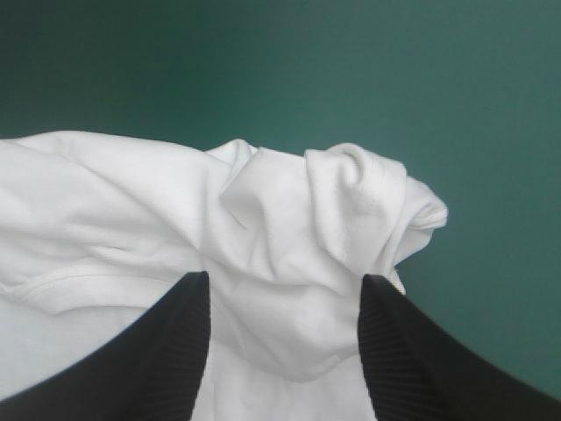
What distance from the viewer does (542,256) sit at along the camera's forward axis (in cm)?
25.7

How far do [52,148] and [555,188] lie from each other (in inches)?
11.98

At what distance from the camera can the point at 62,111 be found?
1.017ft

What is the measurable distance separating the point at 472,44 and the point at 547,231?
0.124 metres

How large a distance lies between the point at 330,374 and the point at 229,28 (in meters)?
0.236

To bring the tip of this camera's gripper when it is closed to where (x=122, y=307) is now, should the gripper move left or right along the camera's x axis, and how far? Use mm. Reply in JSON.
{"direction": "left", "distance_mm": 102}

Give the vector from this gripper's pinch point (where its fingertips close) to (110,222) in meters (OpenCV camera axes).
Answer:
(-0.104, -0.013, 0.142)

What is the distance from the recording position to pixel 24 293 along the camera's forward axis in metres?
0.282

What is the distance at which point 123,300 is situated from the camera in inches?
11.02

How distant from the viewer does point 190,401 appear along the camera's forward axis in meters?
0.103

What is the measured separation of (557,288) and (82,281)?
289mm

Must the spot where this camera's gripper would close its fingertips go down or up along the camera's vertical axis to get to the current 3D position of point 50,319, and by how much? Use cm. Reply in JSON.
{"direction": "down", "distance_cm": 5.3}

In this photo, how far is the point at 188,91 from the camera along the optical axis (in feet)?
0.983

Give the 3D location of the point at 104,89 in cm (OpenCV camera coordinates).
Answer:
(-12.3, -7.1, 30.8)

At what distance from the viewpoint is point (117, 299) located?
0.918 feet

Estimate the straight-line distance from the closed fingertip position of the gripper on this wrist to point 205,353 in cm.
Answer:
2.5

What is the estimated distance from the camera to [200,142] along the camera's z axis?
294 millimetres

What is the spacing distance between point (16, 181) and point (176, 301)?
0.211 m

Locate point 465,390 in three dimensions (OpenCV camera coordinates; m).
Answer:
(0.029, 0.031, 0.068)

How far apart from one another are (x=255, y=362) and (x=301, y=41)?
208 millimetres

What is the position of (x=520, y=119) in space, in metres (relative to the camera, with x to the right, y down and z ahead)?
(0.147, -0.043, 0.268)

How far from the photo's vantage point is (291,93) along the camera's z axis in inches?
11.39
